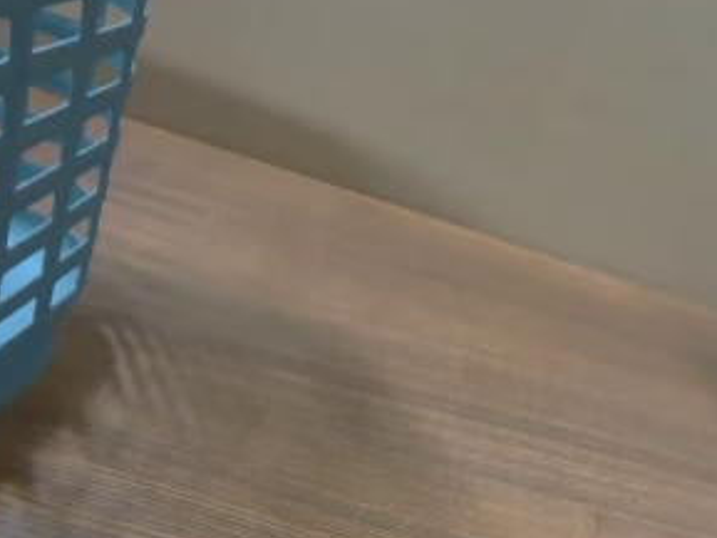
Q1. Is the distance from the camera to the spot at <55, 388> smaller than the distance from the camera to the spot at <626, 122>?
A: Yes
B: No
A1. A

Q2. Judging from the image, how far is the spot at <499, 405> from the spot at <55, 388>?
A: 26.5 inches
B: 15.0 inches
C: 4.8 inches
D: 8.5 inches
A2. D

Q3. What's the distance from my viewpoint to the spot at <517, 487>?
A: 8.2 inches
B: 26.4 inches
C: 47.4 inches
D: 14.7 inches
A3. D

Q4. What depth does the camera see the spot at <499, 405> at?
A: 6.9 inches
B: 10.8 inches
C: 17.0 inches
A4. C

